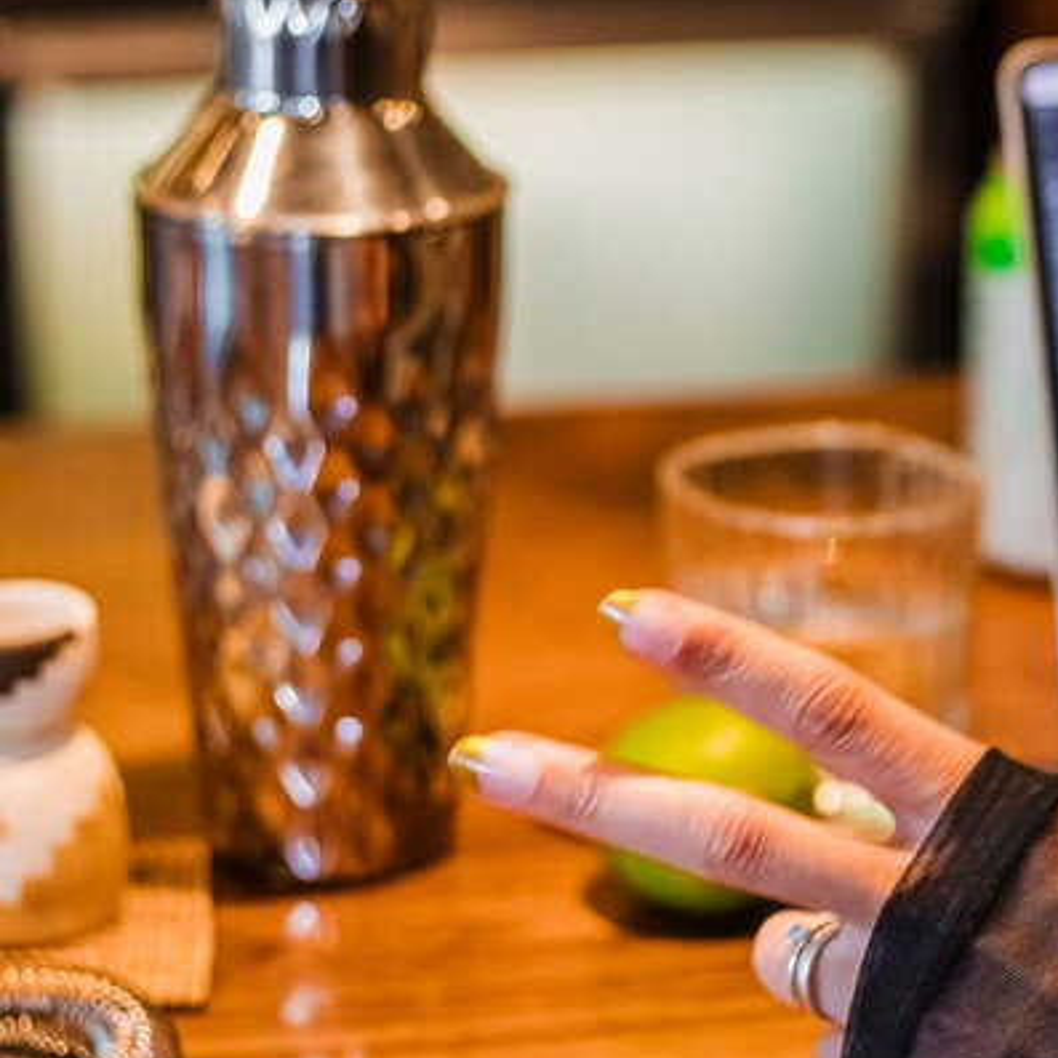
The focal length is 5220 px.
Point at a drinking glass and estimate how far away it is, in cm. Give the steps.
Position in the image: (835, 544)
Opposite edges: (662, 454), (966, 614)
Span in pixels = sqrt((966 - 662)**2 + (614 - 454)**2) = 344 px
Actual span ~ 8.8 cm
Depth = focal length * actual span / span in pixels = 5220 * 8.8 / 344 = 133.5 cm
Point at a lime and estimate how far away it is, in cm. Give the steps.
Position in the image: (707, 766)
Opposite edges: (670, 907), (731, 710)
Span in pixels = sqrt((731 - 670)**2 + (907 - 710)**2) = 206 px
Actual span ~ 4.9 cm
Depth = focal length * actual span / span in pixels = 5220 * 4.9 / 206 = 124.2 cm
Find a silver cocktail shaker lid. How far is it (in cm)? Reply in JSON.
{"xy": [321, 49], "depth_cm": 123.2}
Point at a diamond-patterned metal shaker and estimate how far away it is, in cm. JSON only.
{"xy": [326, 369], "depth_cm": 123.1}
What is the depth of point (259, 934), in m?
1.248
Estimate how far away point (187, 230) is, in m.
1.230
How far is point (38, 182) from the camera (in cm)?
195.3
